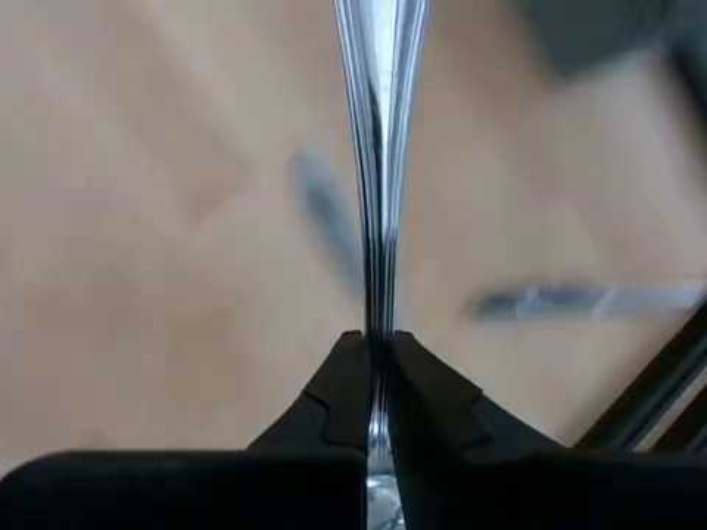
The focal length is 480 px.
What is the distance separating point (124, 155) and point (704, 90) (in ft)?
1.366

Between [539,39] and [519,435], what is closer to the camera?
[519,435]

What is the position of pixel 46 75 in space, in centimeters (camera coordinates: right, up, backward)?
(-15.4, 9.5, -22.8)

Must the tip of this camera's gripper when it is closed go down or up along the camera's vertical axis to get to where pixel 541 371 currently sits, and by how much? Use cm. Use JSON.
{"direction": "down", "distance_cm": 5.5}

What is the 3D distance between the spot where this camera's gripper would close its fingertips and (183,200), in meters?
0.180

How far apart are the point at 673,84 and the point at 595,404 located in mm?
251

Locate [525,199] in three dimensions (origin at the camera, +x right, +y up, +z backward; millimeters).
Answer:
(116, 45, -327)

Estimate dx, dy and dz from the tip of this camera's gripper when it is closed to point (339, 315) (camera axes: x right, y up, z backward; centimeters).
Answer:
(-1.4, -1.2, -17.3)

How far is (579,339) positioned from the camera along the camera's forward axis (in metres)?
0.345

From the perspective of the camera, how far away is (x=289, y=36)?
27.1cm

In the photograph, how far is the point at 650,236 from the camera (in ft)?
1.202

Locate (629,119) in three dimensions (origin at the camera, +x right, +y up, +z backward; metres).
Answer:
(0.205, 0.108, -0.359)

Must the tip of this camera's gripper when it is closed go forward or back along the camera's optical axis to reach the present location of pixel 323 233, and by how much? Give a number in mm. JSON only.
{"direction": "forward", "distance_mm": 169}

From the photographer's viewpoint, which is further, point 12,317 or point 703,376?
point 703,376

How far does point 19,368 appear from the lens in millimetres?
225

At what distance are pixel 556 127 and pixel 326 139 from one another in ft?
0.553

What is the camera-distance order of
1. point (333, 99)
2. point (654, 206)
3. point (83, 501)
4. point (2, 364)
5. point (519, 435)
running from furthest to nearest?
point (654, 206) → point (333, 99) → point (2, 364) → point (519, 435) → point (83, 501)

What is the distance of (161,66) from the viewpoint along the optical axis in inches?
9.72

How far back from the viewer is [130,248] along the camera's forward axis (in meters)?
0.242

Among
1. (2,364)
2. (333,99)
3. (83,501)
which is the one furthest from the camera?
(333,99)

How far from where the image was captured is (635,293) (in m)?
0.361

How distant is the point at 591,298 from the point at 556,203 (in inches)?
2.89

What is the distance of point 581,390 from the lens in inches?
13.60

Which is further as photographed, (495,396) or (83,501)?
(495,396)

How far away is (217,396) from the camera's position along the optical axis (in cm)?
25.8

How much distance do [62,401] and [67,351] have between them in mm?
25

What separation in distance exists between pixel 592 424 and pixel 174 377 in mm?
293
